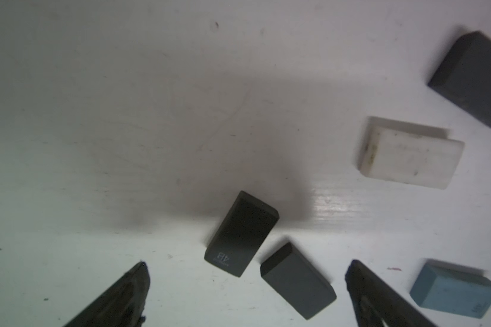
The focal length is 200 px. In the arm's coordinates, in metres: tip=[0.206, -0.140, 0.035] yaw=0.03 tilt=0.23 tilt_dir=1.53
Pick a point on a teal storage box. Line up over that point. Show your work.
Teal storage box: at (446, 290)
Where the gripper would land: (248, 244)
Offset right in the picture ≈ 0.122 m
Offset up in the picture ≈ -0.031 m
Picture right, in the arm's axes = (cos(yaw), sin(yaw)) = (cos(0.03), sin(0.03)) = (1.000, 0.030)
Picture up, in the arm's axes = (-sin(yaw), cos(yaw)) = (-0.030, 1.000)
Move = offset right × picture right + offset up × picture up = 0.122 × (1.000, 0.030) + (-0.031) × (-0.030, 1.000) = (0.123, -0.027) m
Goal = tip + move = (0.206, -0.140) + (0.123, -0.027) = (0.329, -0.167) m
Length of the move = √(0.123² + (-0.027)²) = 0.126 m
Lined up before the move (within 0.02 m)? 0.126 ≥ 0.02, so no
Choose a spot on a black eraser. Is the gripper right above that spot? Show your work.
Black eraser: at (290, 274)
Where the gripper would land: (248, 244)
Offset right in the picture ≈ 0.025 m
Offset up in the picture ≈ -0.020 m
Picture right, in the arm's axes = (cos(yaw), sin(yaw)) = (cos(0.03), sin(0.03)) = (1.000, 0.030)
Picture up, in the arm's axes = (-sin(yaw), cos(yaw)) = (-0.030, 1.000)
Move = offset right × picture right + offset up × picture up = 0.025 × (1.000, 0.030) + (-0.020) × (-0.030, 1.000) = (0.026, -0.019) m
Goal = tip + move = (0.206, -0.140) + (0.026, -0.019) = (0.232, -0.159) m
Length of the move = √(0.026² + (-0.019)²) = 0.032 m
Lined up (within 0.02 m)? 0.032 ≥ 0.02, so no
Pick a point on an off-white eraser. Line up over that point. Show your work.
Off-white eraser: at (405, 158)
Where the gripper would land: (248, 244)
Offset right in the picture ≈ 0.078 m
Offset up in the picture ≈ 0.049 m
Picture right, in the arm's axes = (cos(yaw), sin(yaw)) = (cos(0.03), sin(0.03)) = (1.000, 0.030)
Picture up, in the arm's axes = (-sin(yaw), cos(yaw)) = (-0.030, 1.000)
Move = offset right × picture right + offset up × picture up = 0.078 × (1.000, 0.030) + 0.049 × (-0.030, 1.000) = (0.077, 0.051) m
Goal = tip + move = (0.206, -0.140) + (0.077, 0.051) = (0.283, -0.089) m
Length of the move = √(0.077² + 0.051²) = 0.092 m
Lined up before the move (within 0.02 m)? 0.092 ≥ 0.02, so no
